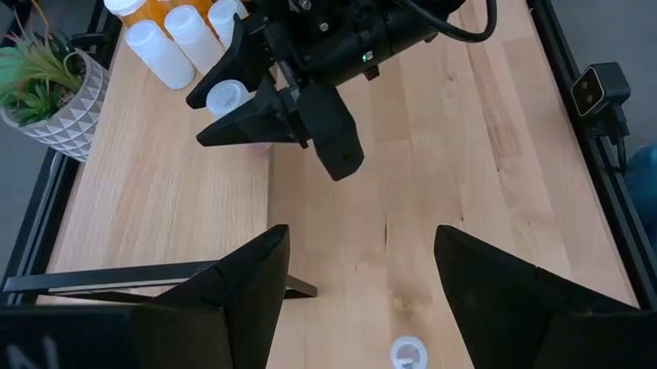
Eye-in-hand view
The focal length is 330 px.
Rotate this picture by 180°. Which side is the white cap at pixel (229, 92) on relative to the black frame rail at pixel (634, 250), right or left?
Right.
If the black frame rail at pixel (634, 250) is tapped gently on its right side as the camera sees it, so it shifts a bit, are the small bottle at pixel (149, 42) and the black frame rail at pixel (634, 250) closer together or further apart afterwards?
Closer together.
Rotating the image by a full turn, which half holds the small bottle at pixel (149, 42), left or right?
Left.
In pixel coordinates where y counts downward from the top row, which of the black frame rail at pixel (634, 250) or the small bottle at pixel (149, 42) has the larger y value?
The black frame rail.
